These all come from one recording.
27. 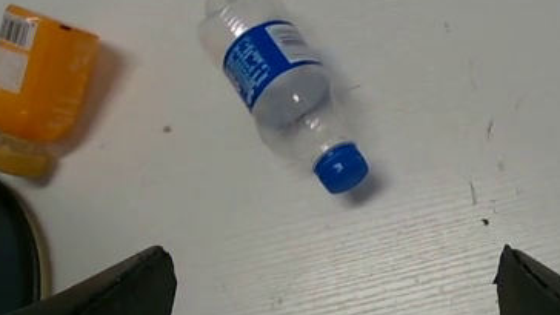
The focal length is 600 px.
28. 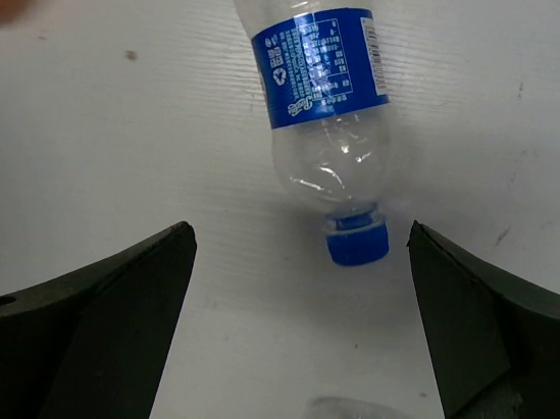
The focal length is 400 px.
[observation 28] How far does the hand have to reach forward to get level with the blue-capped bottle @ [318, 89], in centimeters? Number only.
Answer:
5.6
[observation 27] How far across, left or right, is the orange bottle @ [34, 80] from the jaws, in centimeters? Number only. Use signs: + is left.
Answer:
22.1
